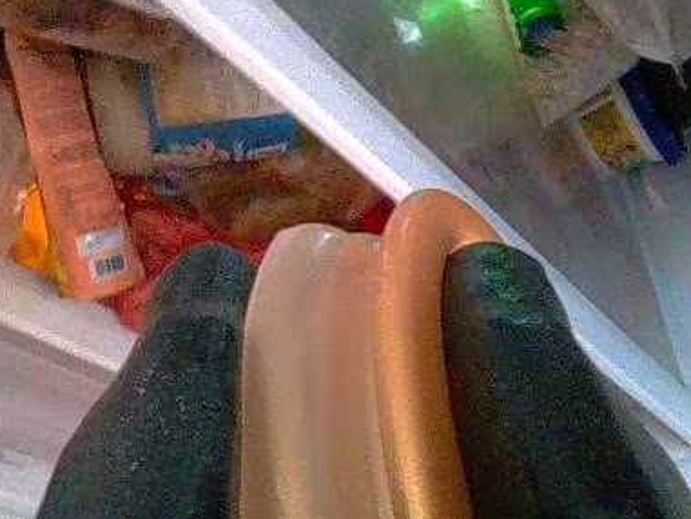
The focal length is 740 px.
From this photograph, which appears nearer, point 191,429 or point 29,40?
point 191,429

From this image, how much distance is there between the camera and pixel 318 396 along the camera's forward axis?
7.8cm

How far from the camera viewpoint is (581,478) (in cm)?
6.0

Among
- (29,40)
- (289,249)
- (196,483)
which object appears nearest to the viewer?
(196,483)

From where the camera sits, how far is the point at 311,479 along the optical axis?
0.239 ft

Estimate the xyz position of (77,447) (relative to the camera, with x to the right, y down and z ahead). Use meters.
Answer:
(-0.024, 0.017, 0.064)

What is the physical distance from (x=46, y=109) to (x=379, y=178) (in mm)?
193

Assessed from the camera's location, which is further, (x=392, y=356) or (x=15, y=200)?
(x=15, y=200)

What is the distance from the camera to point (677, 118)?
61.7 cm

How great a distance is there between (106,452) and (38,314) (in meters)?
0.386

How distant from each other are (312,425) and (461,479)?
16mm

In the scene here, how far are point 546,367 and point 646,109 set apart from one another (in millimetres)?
574

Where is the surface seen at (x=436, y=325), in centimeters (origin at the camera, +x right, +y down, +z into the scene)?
(1.0, 0.7, 8.4)

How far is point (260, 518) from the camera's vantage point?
0.073 metres

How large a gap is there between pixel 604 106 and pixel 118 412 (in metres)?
0.583

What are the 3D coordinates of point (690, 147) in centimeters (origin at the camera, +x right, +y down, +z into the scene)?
(27.5, -9.0, 61.4)

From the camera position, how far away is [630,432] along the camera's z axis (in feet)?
0.214

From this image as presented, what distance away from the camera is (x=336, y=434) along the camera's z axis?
0.075 metres

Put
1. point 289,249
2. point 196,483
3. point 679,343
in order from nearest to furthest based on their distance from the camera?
1. point 196,483
2. point 289,249
3. point 679,343

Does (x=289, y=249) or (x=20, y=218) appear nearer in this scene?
(x=289, y=249)

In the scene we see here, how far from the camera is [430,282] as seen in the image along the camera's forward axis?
90mm

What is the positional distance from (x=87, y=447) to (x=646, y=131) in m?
0.602

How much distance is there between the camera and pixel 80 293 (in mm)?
405
